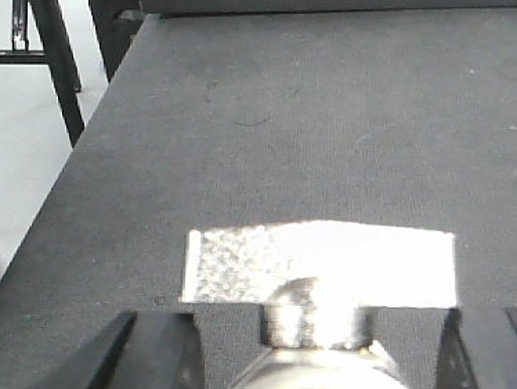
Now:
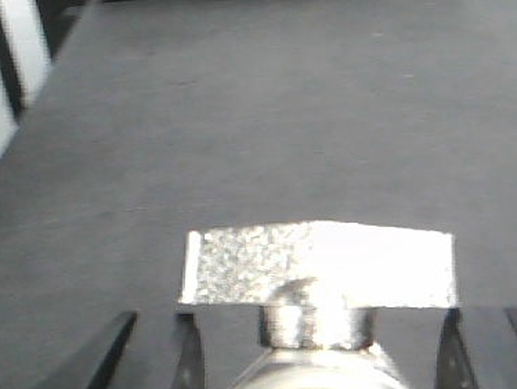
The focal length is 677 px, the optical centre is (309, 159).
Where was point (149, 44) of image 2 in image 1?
[211, 71]
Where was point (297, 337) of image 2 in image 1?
moved
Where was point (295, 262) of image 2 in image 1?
moved
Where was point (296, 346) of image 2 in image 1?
moved
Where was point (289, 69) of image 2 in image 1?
[369, 110]
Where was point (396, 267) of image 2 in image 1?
moved
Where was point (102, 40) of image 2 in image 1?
[160, 63]
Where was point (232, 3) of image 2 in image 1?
[303, 24]
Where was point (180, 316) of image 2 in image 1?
on the gripper
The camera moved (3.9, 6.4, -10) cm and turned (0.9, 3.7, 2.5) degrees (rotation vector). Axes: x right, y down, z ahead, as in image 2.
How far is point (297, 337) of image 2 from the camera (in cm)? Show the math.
In image 1: it moved, so can't triangulate
Estimated depth ≈ 9.9 cm
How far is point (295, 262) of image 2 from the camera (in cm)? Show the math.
In image 1: it moved, so can't triangulate
Estimated depth ≈ 10.7 cm
